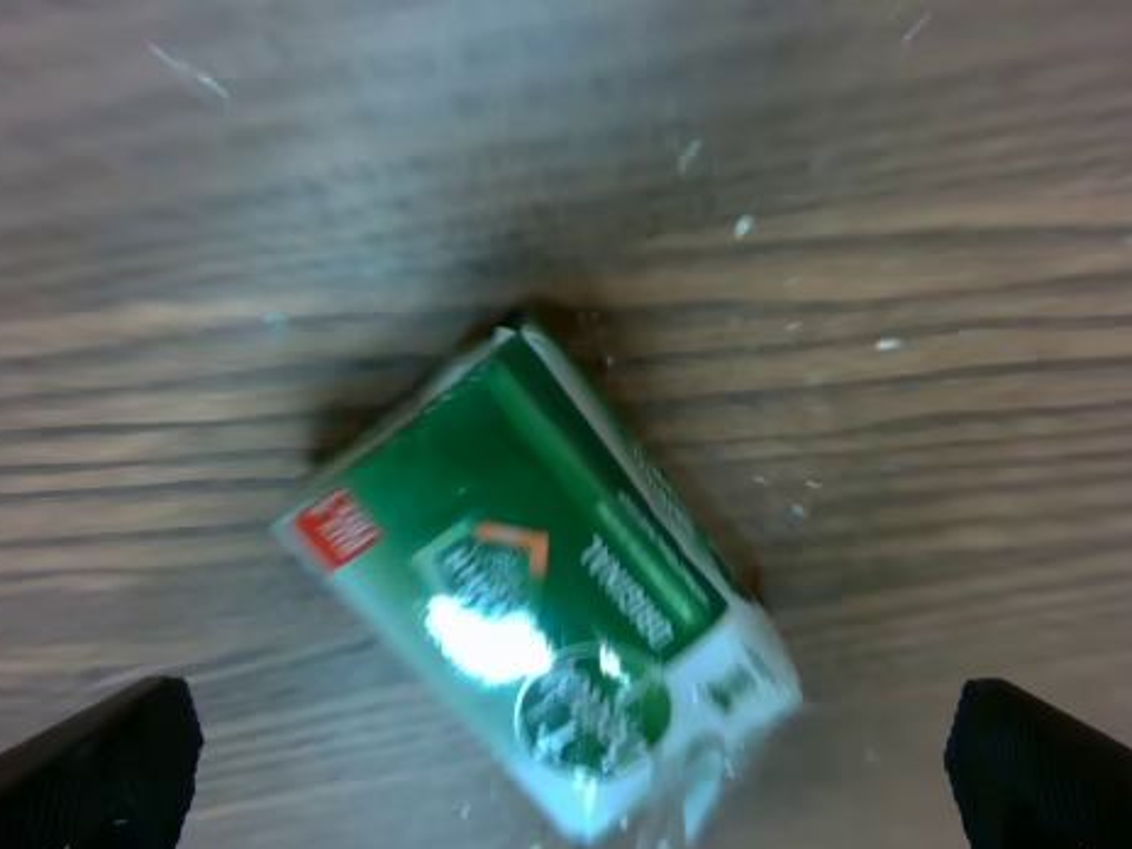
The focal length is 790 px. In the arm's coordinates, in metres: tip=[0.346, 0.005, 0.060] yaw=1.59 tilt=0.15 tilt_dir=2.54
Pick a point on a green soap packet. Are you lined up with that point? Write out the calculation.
Green soap packet: at (496, 528)
Going straight down, the gripper lands at: (541, 579)
Error right in the picture ≈ -0.008 m
Error up in the picture ≈ 0.009 m
Picture right, in the arm's axes = (cos(yaw), sin(yaw)) = (cos(1.59), sin(1.59)) = (-0.019, 1.000)
Picture up, in the arm's axes = (-sin(yaw), cos(yaw)) = (-1.000, -0.019)
Move = error right × picture right + error up × picture up = -0.008 × (-0.019, 1.000) + 0.009 × (-1.000, -0.019) = (-0.009, -0.008) m
Goal = tip + move = (0.346, 0.005) + (-0.009, -0.008) = (0.337, -0.003) m
Distance to move = √((-0.009)² + (-0.008)²) = 0.012 m
Lined up (within 0.02 m)? 0.012 < 0.02, so yes
